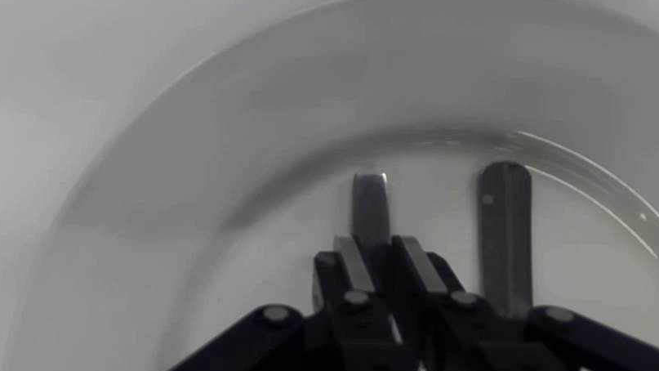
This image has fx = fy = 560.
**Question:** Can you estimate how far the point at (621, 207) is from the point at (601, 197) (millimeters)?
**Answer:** 7 mm

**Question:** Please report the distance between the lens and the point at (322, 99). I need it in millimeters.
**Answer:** 171 mm

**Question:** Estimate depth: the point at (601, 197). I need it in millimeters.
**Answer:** 185 mm

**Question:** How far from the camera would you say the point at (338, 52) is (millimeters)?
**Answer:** 170 mm

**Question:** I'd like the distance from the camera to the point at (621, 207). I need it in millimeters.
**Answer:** 185 mm

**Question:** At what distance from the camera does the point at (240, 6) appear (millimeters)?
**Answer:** 192 mm

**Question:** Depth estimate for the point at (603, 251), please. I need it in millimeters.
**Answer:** 184 mm

